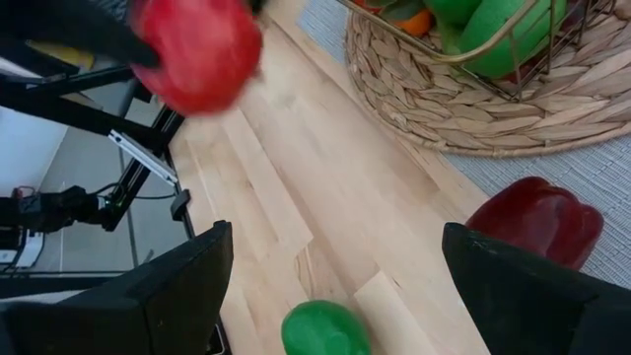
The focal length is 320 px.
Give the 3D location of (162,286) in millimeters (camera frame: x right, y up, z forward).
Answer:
(-30, -21, 64)

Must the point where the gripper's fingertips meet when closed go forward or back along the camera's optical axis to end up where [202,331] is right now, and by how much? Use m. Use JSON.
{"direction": "back", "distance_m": 0.027}

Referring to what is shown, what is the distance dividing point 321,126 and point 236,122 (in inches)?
7.45

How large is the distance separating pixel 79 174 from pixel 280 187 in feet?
15.05

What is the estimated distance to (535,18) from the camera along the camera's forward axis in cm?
17.9

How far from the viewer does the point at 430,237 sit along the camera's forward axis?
284 mm

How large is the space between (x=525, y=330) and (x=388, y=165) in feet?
0.86

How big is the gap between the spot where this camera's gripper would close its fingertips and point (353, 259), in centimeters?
23.2

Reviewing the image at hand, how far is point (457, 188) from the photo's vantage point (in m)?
0.28

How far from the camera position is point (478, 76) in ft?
0.90

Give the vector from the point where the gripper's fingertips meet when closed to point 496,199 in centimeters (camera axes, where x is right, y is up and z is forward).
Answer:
(11.5, 0.6, 10.7)

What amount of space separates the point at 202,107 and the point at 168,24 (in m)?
0.05

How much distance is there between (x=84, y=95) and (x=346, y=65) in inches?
21.20

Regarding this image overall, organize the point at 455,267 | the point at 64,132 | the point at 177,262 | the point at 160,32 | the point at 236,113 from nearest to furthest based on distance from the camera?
the point at 177,262 < the point at 455,267 < the point at 160,32 < the point at 236,113 < the point at 64,132

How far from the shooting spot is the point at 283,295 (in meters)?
0.38

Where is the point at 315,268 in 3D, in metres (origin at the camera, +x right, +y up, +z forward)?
(0.002, -0.099, 0.359)

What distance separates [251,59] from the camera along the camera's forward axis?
194mm

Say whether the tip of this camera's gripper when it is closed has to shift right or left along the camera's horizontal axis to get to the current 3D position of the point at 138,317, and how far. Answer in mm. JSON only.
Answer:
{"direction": "left", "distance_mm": 42}

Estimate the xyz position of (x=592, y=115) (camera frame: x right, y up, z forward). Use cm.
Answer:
(19.4, 4.5, 21.9)

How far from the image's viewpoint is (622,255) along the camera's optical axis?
0.666 ft

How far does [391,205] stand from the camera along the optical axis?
1.034 feet

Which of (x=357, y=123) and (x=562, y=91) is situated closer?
(x=562, y=91)

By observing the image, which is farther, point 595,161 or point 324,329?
point 324,329

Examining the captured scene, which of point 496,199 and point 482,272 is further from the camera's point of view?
point 496,199

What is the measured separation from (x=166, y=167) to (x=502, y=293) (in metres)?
0.64

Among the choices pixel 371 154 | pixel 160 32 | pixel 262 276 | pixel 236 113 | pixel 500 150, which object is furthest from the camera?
pixel 236 113

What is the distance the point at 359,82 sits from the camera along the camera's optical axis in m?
0.36
